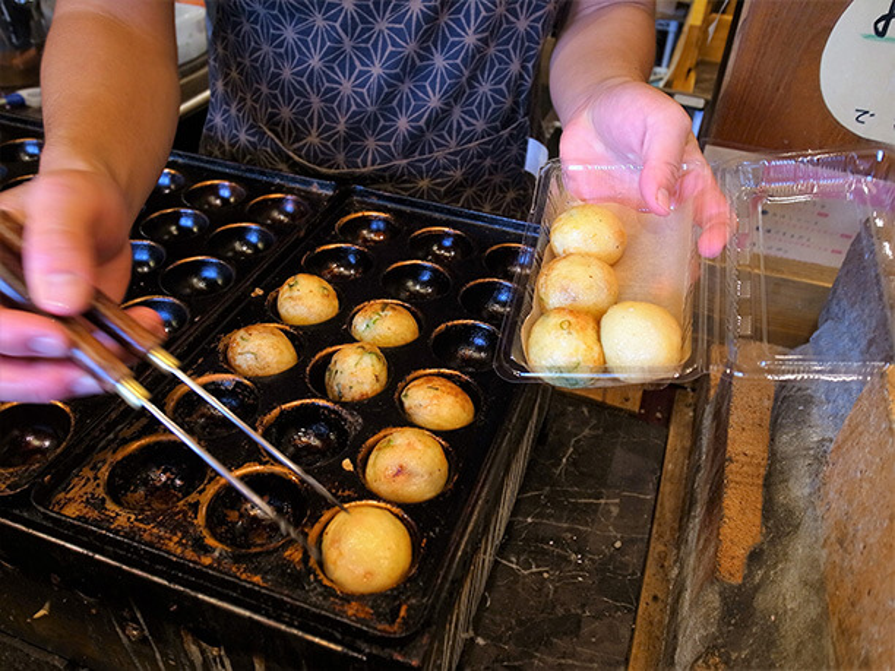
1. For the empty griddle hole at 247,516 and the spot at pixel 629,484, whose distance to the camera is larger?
the spot at pixel 629,484
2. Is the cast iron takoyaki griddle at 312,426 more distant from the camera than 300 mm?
yes
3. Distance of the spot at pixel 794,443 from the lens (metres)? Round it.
0.47 m
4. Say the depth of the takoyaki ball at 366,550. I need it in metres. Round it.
0.40 m
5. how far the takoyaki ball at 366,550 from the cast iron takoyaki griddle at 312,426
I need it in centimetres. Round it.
10 cm
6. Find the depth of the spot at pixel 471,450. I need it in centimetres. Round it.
45 cm
